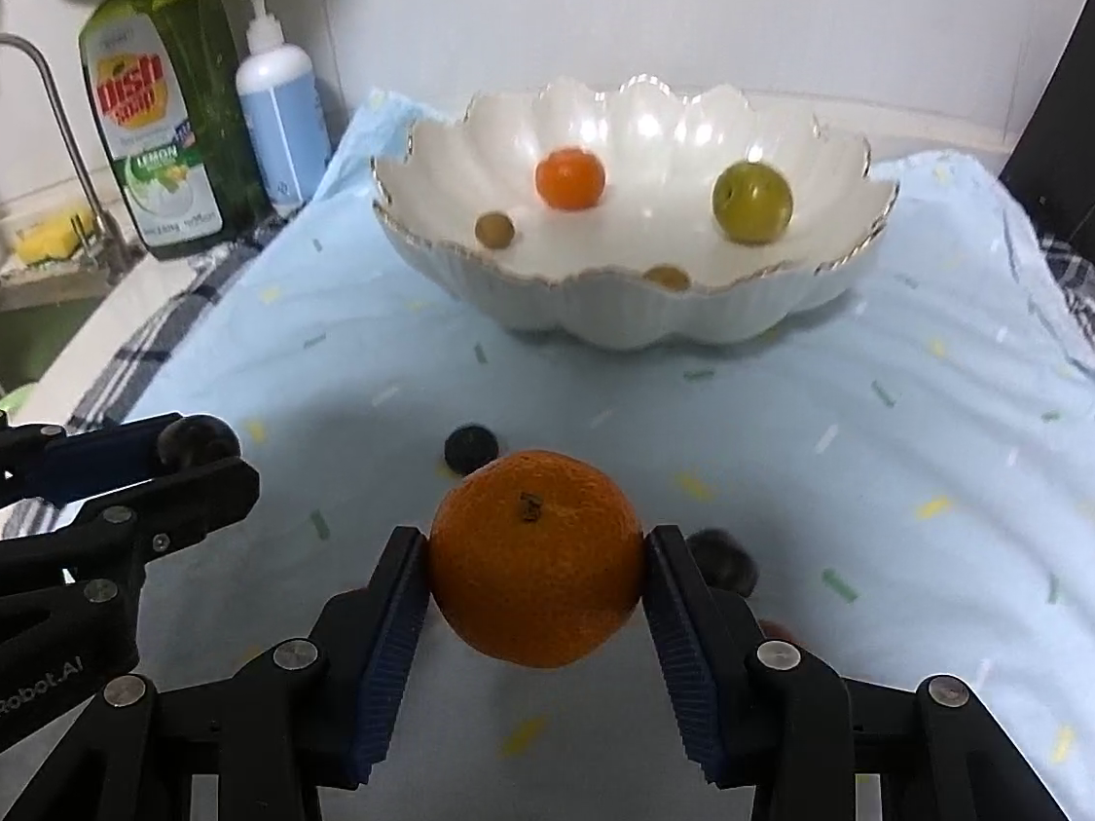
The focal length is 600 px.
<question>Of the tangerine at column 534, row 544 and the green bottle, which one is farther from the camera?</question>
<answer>I think the green bottle.</answer>
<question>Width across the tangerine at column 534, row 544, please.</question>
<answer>Approximately 4.3 centimetres.</answer>
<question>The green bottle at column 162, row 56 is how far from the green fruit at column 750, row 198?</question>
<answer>It's about 39.1 centimetres.</answer>
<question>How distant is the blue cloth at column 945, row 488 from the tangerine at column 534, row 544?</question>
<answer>Approximately 19.4 centimetres.</answer>
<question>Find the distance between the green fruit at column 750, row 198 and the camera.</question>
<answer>I'd say 30.9 centimetres.</answer>
